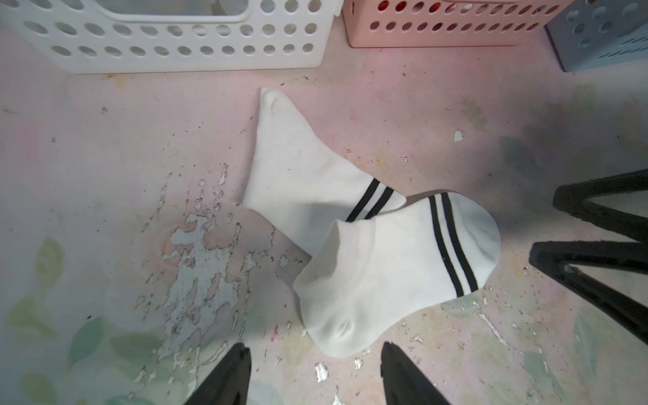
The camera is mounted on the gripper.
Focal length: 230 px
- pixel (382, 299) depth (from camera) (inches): 6.9
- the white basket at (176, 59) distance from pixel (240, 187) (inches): 3.8
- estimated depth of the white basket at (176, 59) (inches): 6.4
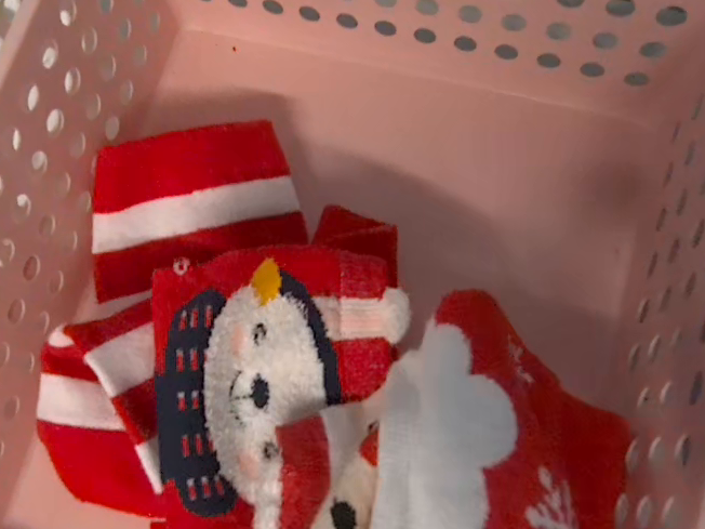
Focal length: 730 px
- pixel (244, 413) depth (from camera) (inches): 8.2
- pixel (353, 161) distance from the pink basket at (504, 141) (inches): 2.3
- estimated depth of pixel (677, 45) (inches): 10.2
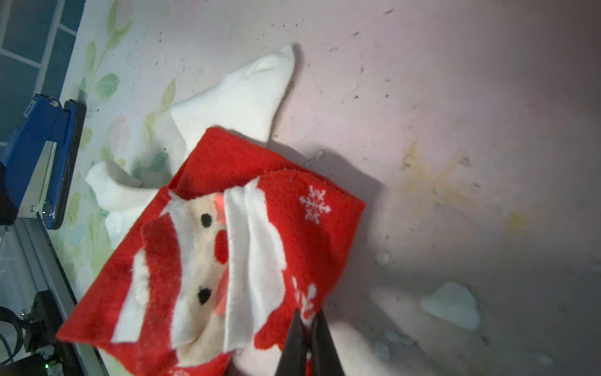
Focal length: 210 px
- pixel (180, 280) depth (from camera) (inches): 3.9
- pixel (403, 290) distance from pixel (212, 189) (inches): 4.2
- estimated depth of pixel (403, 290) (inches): 3.8
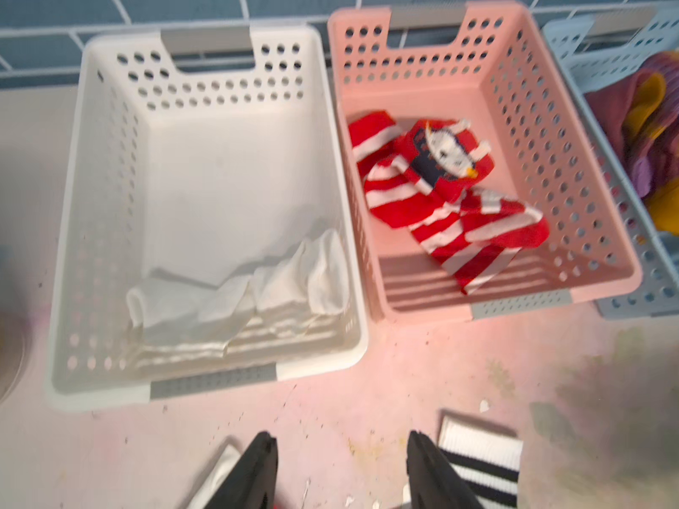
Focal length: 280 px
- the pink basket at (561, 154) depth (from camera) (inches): 10.8
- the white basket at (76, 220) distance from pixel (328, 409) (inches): 9.8
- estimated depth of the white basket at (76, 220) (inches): 8.7
